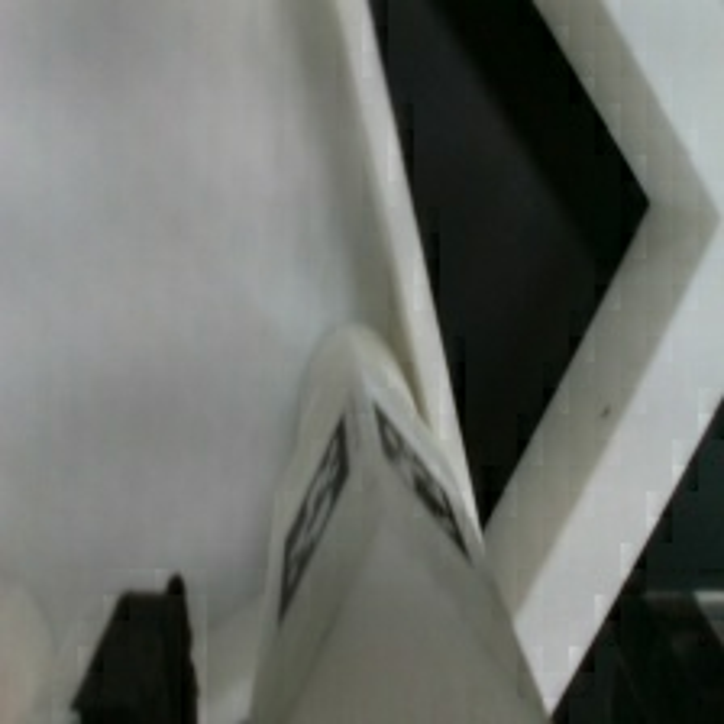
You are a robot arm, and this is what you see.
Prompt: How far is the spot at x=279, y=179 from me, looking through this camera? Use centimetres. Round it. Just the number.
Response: 14

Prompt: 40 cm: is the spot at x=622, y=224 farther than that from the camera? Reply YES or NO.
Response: NO

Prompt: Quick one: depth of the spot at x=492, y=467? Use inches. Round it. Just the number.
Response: 6

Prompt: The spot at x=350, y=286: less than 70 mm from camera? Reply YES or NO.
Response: NO

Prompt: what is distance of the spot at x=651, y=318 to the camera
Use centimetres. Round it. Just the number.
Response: 14

